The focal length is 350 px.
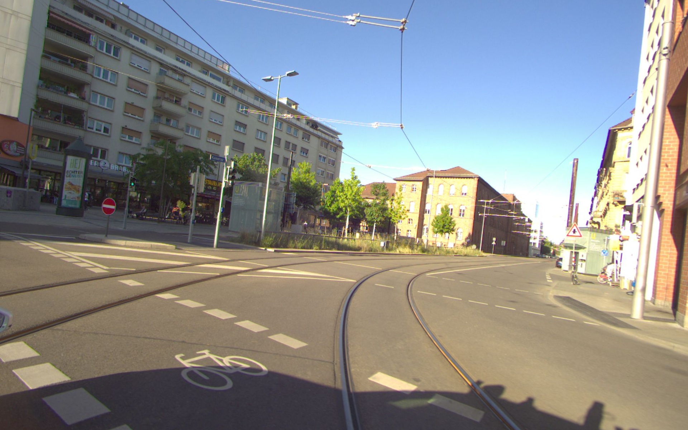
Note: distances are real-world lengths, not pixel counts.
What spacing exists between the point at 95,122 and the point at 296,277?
129ft

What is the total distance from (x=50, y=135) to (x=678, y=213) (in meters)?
46.8

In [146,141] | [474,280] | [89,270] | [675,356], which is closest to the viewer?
[675,356]

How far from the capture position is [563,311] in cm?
1054

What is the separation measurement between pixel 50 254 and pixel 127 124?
37.8m

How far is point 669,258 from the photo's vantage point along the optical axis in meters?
13.0

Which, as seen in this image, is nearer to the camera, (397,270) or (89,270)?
(89,270)

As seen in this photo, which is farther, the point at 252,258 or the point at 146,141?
the point at 146,141

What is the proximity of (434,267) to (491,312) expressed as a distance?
13.0 meters

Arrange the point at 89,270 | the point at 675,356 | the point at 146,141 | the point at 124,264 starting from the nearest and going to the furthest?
1. the point at 675,356
2. the point at 89,270
3. the point at 124,264
4. the point at 146,141

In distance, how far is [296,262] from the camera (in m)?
14.7

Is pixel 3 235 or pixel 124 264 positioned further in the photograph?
pixel 3 235

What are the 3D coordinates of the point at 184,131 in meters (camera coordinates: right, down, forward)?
(-21.08, -11.72, 46.22)

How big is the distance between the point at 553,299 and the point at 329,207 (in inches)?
1547

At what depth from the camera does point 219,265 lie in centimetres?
1122

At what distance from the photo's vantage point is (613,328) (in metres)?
8.81

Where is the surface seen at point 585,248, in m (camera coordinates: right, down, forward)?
(23.32, 2.22, 34.38)

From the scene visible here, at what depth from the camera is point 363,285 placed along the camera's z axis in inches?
421

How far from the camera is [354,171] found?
27118 mm

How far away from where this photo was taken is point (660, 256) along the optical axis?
13140 millimetres

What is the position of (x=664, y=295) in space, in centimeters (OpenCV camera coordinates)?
(1173, 252, 1301)

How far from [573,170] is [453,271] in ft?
106

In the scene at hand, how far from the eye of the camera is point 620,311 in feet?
36.8
